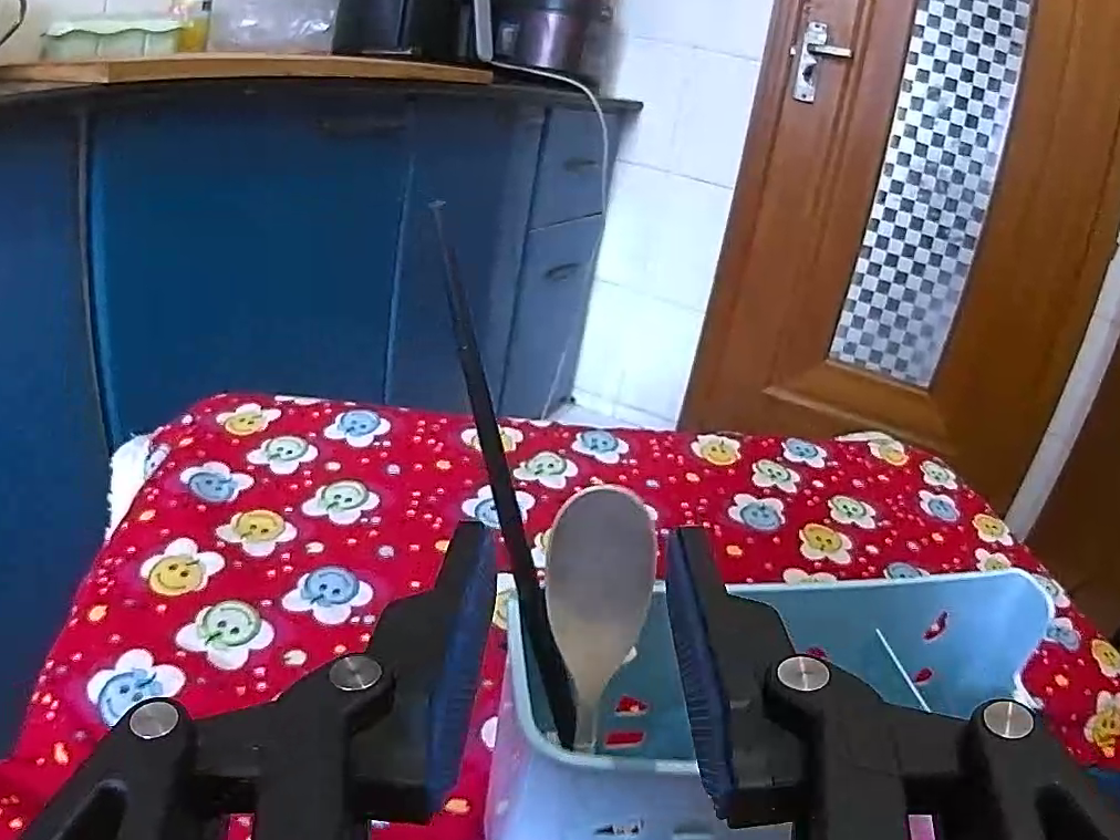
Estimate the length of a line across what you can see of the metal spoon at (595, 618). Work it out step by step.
Actual size ≈ 2.6 cm
Opposite edges: (549, 621), (647, 616)
Size in pixels = √((647 - 549)² + (621 - 616)²) = 98 px
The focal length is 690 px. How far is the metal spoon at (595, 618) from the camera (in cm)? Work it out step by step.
Distance = focal length × actual size / size in pixels = 690 × 2.6 / 98 = 18.3 cm
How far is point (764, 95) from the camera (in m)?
1.374
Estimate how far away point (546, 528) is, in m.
0.369
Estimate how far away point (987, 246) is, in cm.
128.5
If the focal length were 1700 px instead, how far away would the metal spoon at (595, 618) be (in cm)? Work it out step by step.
Distance = focal length × actual size / size in pixels = 1700 × 2.6 / 98 = 45.1 cm
